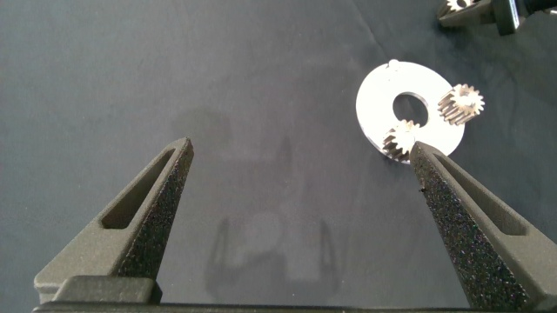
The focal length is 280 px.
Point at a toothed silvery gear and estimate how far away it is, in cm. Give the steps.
Pixel: (461, 103)
Edges: (444, 118), (477, 91)
Size in the image = √((477 - 444)² + (118 - 91)²) = 43 px
Actual size ≈ 3.0 cm
Distance = focal length × actual size / size in the image = 280 × 3.0 / 43 = 19.5 cm
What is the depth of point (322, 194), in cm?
31.2
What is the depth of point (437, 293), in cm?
29.2
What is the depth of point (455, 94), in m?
0.192
